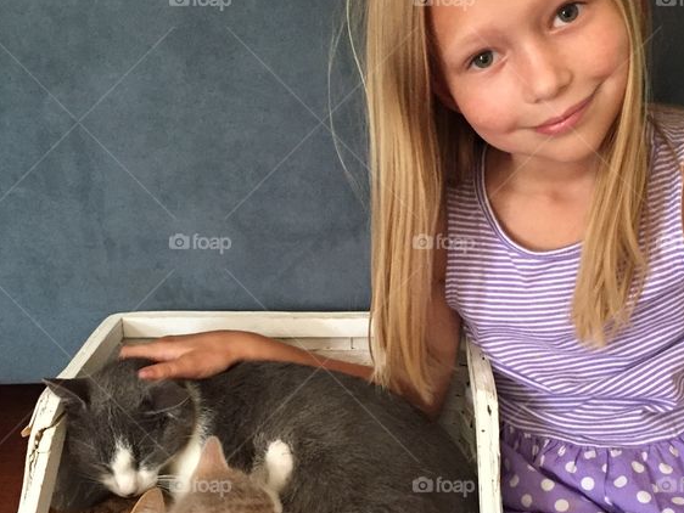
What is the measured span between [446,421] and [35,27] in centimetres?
68

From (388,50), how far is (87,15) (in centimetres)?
38

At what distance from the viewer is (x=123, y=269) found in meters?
1.22

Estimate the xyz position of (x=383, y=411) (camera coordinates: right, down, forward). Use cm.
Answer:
(5, 17, 100)

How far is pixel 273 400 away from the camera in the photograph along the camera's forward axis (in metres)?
1.05

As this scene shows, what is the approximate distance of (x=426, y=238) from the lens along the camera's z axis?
98 cm

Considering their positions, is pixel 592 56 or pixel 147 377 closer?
pixel 592 56

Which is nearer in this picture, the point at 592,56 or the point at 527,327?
the point at 592,56

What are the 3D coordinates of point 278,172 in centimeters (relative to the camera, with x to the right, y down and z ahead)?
(-8, -10, 115)

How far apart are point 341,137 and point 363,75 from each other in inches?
4.7

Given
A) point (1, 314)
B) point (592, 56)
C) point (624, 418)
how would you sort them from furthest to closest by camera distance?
point (1, 314) → point (624, 418) → point (592, 56)

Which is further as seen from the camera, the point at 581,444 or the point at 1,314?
the point at 1,314

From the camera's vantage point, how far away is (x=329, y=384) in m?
1.04

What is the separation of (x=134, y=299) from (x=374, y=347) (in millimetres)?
364

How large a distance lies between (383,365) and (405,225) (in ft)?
0.58

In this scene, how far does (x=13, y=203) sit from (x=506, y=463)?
69 centimetres

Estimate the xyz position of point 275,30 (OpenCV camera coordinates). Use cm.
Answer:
(-7, -26, 107)

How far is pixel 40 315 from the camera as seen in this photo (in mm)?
1257

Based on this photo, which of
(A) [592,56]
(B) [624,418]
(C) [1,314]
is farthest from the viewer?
(C) [1,314]

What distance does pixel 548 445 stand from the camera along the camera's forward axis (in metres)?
1.03

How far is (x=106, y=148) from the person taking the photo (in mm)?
1145

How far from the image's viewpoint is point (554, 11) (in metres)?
0.84

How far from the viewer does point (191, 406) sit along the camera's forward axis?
3.44 ft
